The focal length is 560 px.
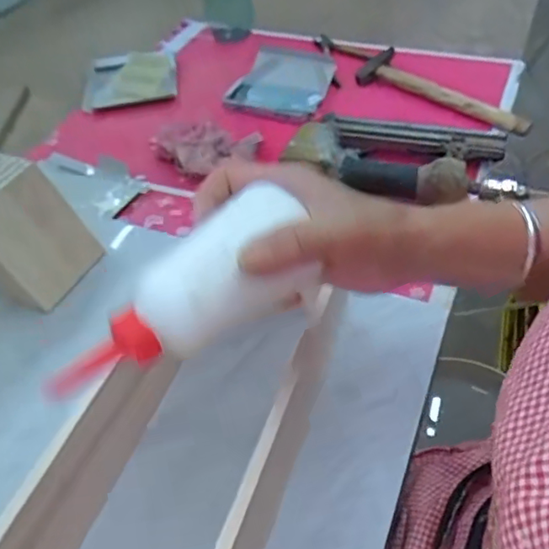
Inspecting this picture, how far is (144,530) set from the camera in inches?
14.42

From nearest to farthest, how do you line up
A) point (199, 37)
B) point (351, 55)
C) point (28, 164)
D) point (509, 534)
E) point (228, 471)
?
point (509, 534)
point (228, 471)
point (28, 164)
point (351, 55)
point (199, 37)

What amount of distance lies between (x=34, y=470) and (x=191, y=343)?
224 mm

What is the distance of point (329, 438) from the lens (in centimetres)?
40.5

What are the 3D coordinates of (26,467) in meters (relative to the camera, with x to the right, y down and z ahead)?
(-0.187, 0.146, 0.422)

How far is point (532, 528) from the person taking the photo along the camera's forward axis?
0.19 meters

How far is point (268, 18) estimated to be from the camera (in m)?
1.06

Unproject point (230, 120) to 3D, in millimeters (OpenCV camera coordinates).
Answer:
(-60, -207, 753)

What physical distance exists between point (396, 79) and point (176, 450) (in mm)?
594

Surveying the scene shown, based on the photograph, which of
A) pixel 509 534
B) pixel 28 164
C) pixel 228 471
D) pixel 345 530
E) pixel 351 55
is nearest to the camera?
pixel 509 534

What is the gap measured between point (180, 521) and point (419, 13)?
0.87 m

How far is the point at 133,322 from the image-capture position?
10.72 inches

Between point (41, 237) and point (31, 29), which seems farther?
point (31, 29)

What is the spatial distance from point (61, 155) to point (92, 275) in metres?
0.24

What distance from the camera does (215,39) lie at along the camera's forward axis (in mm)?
937

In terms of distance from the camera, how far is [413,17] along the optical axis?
3.046 ft

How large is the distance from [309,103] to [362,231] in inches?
19.61

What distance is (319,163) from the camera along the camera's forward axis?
0.57 metres

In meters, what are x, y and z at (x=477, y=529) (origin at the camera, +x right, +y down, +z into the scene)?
(0.125, 0.157, 0.344)

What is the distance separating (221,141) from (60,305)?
278mm

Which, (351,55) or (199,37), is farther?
(199,37)

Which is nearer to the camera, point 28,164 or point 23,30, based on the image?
point 28,164

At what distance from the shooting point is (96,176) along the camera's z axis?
2.281 feet
